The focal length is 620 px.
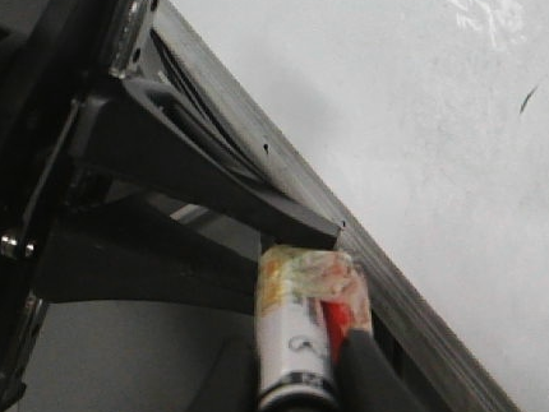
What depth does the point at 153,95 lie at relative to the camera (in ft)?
0.56

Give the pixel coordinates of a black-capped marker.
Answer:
(295, 397)

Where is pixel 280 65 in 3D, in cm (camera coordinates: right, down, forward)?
(0.3, -6.9, 30.6)

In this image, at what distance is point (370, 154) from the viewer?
263 mm

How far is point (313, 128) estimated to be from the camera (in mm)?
289

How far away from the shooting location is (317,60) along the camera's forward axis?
0.29 metres

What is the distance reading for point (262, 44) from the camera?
31.7 centimetres

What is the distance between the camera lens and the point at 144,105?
157 mm

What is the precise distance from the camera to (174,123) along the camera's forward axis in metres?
0.17

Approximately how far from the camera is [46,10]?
0.514ft

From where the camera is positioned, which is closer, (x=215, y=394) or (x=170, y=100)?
(x=215, y=394)

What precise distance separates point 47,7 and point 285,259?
85 millimetres

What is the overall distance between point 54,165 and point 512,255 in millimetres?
152

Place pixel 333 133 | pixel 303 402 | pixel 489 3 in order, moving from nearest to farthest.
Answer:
pixel 303 402 → pixel 489 3 → pixel 333 133

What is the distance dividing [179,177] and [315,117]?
0.457 feet

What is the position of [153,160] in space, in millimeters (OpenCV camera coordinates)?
(-30, -12, 158)

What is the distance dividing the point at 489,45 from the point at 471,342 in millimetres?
108

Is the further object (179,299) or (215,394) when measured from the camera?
(179,299)
